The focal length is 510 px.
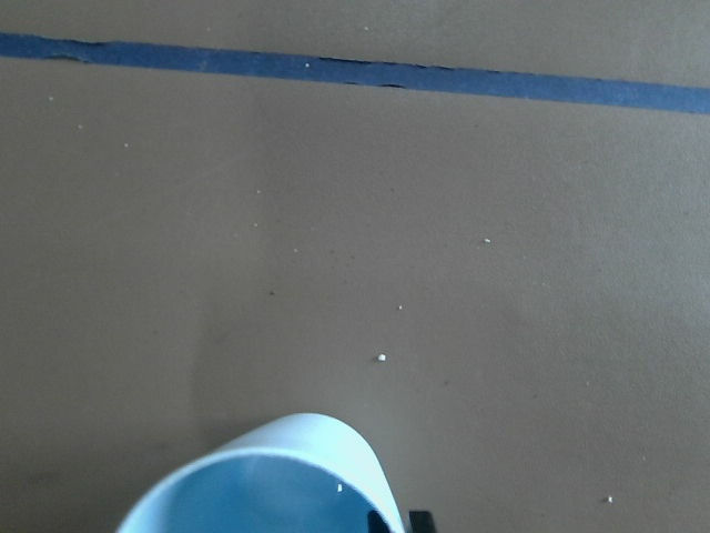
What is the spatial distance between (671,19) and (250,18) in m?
0.17

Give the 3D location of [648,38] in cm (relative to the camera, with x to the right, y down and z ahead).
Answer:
(11.4, -8.9, 20.0)

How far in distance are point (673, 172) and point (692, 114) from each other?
0.079ft

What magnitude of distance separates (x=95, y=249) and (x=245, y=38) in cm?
10.2

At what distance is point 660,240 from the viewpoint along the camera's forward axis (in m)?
0.20

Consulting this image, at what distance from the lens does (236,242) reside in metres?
0.20

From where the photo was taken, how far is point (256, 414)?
0.20 metres

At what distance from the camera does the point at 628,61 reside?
0.20m

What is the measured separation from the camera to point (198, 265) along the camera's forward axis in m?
0.20

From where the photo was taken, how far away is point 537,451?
19.5 cm

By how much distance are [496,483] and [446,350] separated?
54mm

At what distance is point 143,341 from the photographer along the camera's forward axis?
20.0 centimetres

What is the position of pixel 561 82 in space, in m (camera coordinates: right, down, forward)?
(0.080, -0.071, 0.200)

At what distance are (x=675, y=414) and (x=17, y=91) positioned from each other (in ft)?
0.94

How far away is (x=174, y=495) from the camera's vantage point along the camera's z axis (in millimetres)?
179

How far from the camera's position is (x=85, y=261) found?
0.660 feet

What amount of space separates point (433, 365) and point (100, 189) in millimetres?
147

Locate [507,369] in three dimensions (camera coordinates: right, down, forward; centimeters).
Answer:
(5.8, 4.0, 19.6)
